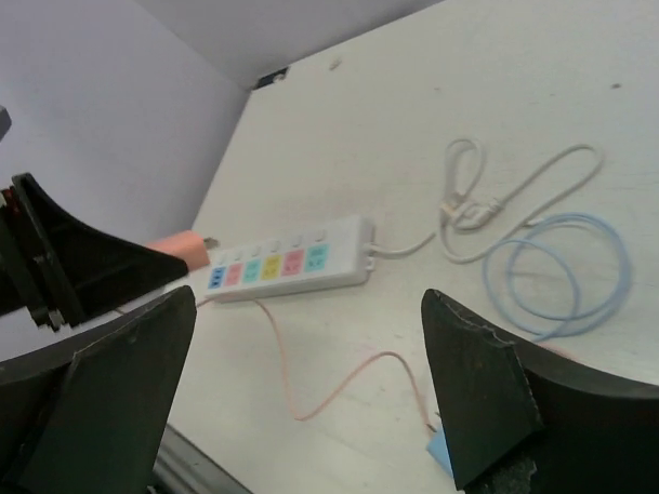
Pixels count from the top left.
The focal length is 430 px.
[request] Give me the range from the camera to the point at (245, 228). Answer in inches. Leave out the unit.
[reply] 28.3
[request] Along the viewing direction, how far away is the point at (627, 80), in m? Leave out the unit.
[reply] 0.385
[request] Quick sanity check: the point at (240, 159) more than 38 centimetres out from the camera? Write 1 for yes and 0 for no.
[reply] 1
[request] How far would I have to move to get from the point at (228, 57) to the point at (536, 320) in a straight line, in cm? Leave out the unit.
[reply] 82.3
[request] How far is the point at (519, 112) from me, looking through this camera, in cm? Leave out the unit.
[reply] 44.7
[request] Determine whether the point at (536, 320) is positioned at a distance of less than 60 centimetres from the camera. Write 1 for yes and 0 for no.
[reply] 1
